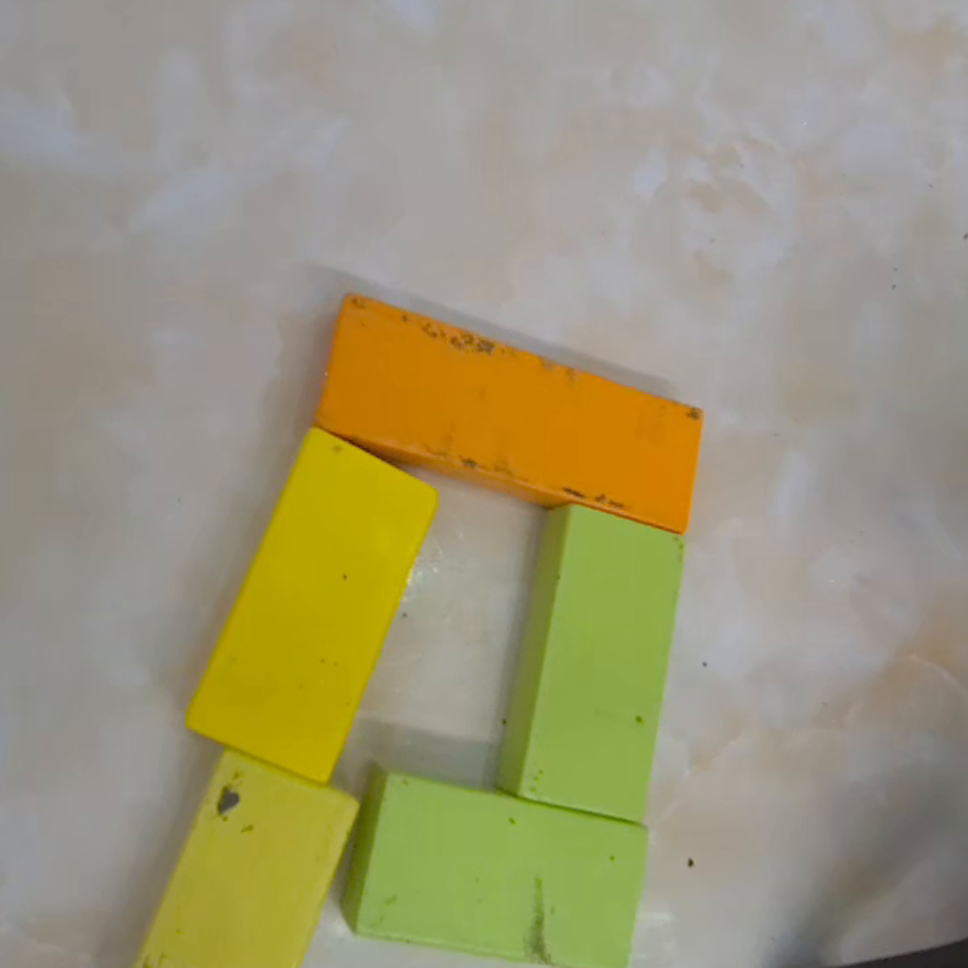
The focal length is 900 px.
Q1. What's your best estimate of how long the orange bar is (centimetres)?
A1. ~8.5 cm

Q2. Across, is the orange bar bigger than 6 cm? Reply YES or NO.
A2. NO

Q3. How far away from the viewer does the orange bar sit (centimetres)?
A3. ~19.0 cm

